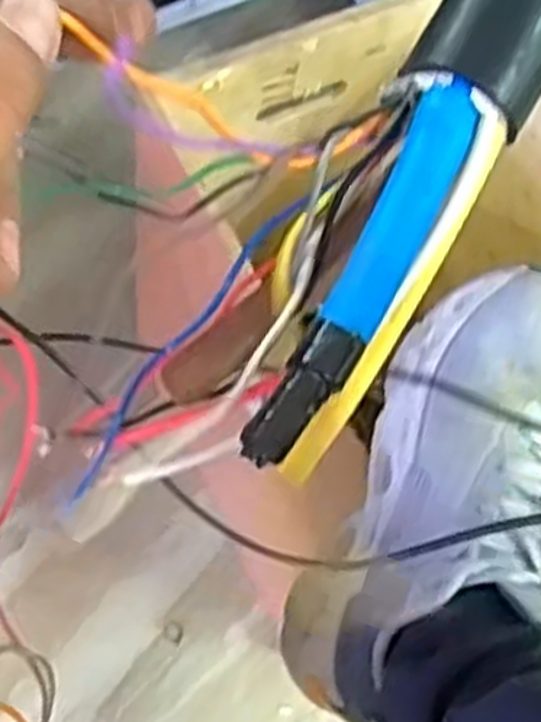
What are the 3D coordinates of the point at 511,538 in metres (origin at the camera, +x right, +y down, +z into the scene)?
(0.114, 0.084, 0.506)

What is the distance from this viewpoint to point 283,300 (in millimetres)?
291

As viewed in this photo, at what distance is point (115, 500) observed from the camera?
0.836ft

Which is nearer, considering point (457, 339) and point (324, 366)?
point (324, 366)

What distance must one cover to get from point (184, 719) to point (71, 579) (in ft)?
0.574

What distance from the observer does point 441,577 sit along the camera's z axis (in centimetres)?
50.2

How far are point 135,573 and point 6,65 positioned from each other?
2.976ft

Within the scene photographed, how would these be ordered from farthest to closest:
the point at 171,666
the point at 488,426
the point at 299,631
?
the point at 171,666 > the point at 299,631 > the point at 488,426

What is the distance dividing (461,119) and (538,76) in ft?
0.094

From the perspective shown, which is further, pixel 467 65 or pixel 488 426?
pixel 488 426

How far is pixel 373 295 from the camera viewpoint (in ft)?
0.911

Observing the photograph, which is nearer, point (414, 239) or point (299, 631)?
point (414, 239)

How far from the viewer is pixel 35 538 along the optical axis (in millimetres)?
1053

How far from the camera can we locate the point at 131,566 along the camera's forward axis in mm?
1049

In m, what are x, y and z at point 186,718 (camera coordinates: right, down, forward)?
(-0.083, 0.343, 0.999)

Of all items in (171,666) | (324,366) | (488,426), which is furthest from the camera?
(171,666)

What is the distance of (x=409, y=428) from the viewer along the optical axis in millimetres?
557

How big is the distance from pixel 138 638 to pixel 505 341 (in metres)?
0.615

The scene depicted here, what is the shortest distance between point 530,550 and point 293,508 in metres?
0.521

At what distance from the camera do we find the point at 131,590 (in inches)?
41.01

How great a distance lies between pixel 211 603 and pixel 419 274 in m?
0.812

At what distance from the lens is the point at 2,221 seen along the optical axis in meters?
0.208

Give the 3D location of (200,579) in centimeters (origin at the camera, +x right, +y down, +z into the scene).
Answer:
(-7.3, 22.3, 105.7)
